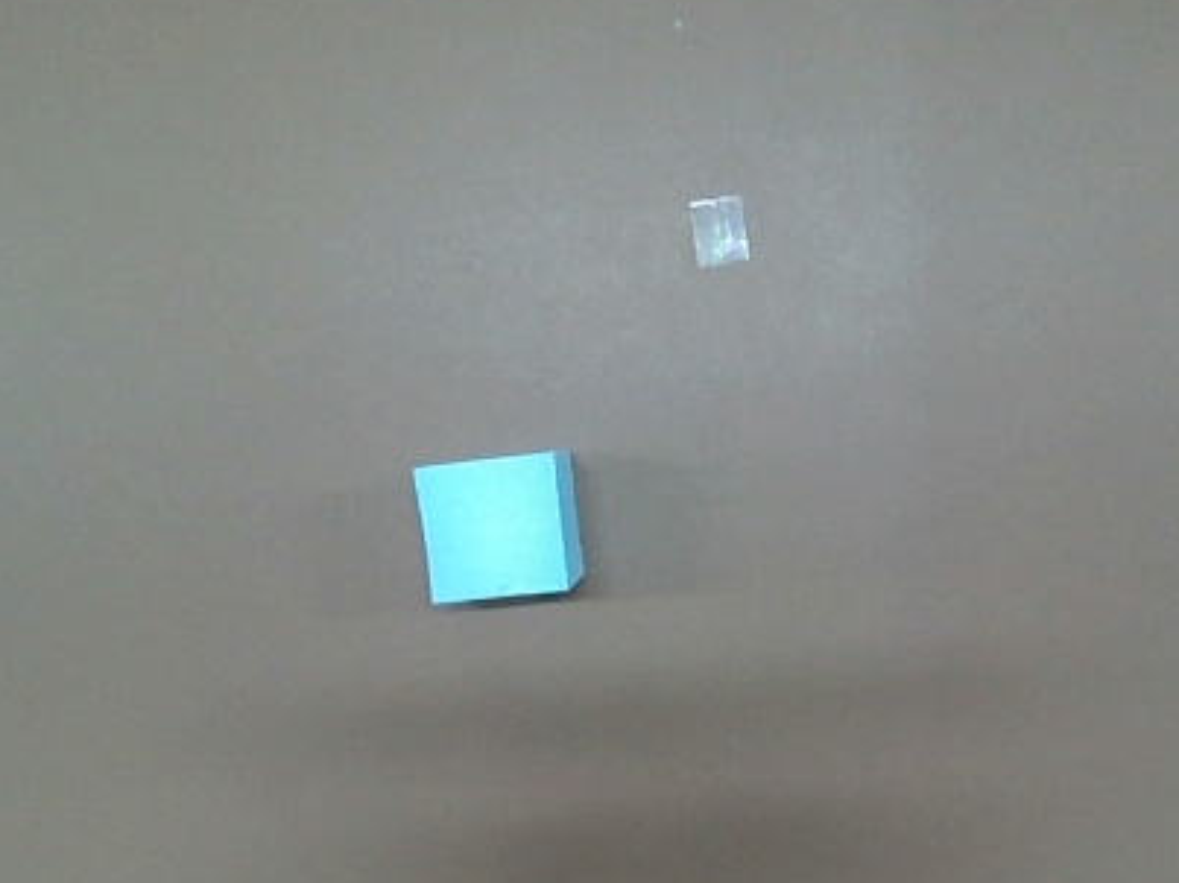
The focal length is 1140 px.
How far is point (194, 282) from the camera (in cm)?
52.2
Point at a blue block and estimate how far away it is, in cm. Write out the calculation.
Pixel: (501, 521)
Edges: (426, 537), (577, 519)
Size in pixels = √((577 − 426)² + (537 − 519)²) = 152 px
Physical size ≈ 6.6 cm
Distance = focal length × physical size / size in pixels = 1140 × 6.6 / 152 = 49.5 cm
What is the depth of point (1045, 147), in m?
0.508
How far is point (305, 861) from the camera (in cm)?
57.1
